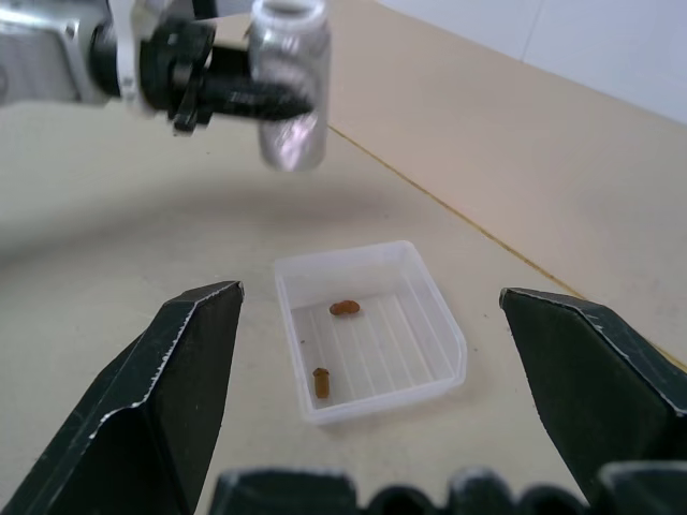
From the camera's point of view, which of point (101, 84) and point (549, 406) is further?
point (101, 84)

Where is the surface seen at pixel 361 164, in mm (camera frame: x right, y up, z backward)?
(25, 96, -441)

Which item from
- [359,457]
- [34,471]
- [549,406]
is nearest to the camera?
[34,471]

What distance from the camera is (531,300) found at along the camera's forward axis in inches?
3.54

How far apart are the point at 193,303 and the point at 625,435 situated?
0.242 feet

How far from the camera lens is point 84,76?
25.9 cm

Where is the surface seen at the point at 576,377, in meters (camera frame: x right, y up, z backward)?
(0.043, -0.021, -0.075)

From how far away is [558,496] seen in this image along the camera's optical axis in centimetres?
5.1

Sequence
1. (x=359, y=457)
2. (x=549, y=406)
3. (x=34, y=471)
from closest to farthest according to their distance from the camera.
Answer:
(x=34, y=471) → (x=549, y=406) → (x=359, y=457)

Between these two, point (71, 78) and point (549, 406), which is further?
point (71, 78)

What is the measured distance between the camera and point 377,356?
0.932 ft

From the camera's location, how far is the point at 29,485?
0.052m

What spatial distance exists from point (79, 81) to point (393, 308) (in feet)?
0.841

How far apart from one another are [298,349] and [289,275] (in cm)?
5.5

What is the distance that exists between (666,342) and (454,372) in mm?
171

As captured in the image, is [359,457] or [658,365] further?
[359,457]

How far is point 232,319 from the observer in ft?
0.321

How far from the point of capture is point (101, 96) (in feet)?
0.899

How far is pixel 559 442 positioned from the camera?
0.264 ft

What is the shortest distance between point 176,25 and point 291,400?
239mm

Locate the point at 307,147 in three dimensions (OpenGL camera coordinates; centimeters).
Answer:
(-2.1, 7.8, -30.0)

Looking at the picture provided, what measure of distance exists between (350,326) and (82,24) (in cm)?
25.0

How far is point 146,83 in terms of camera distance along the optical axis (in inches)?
9.82
